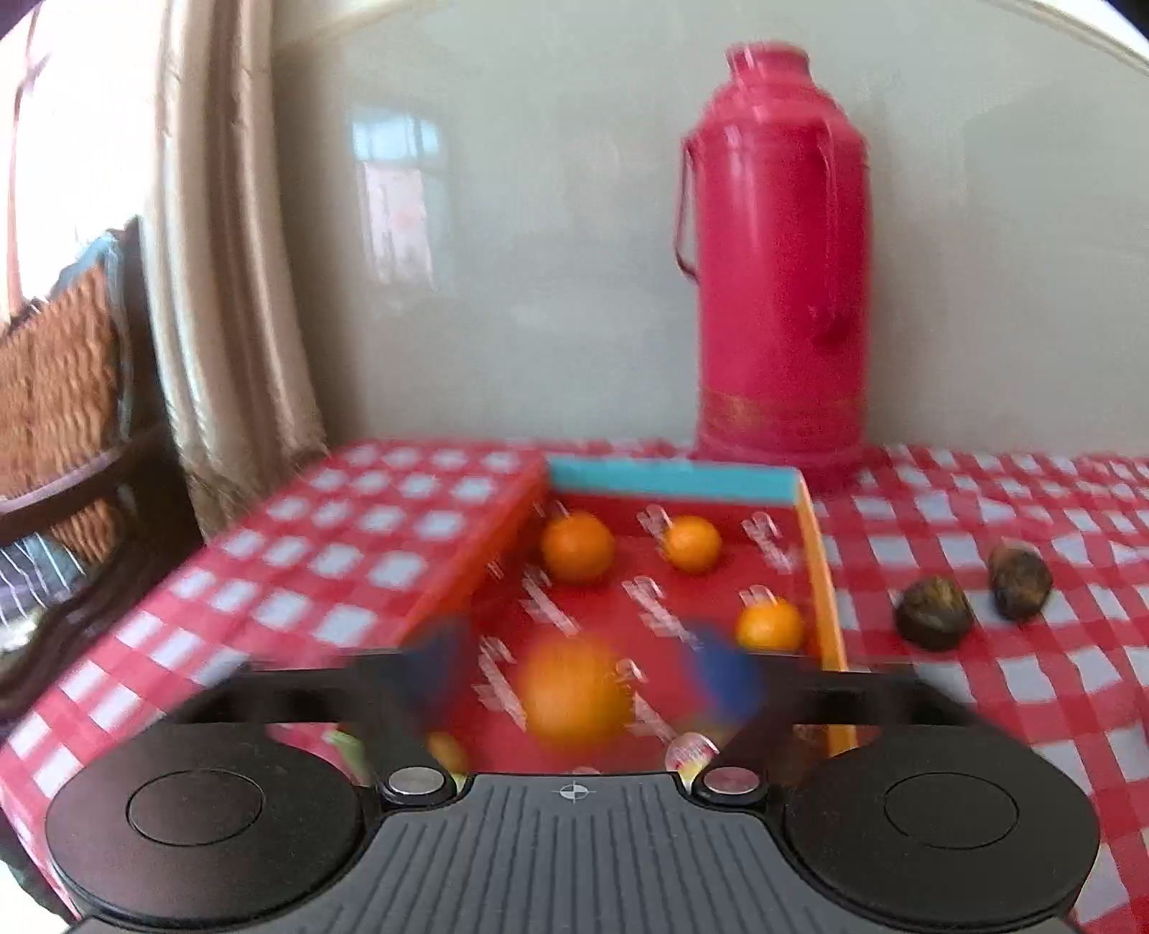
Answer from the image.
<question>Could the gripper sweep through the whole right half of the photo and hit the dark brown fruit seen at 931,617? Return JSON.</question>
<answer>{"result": "yes"}</answer>
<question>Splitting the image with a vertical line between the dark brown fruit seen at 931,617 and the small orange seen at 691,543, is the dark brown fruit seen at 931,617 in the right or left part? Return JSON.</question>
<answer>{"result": "right"}</answer>
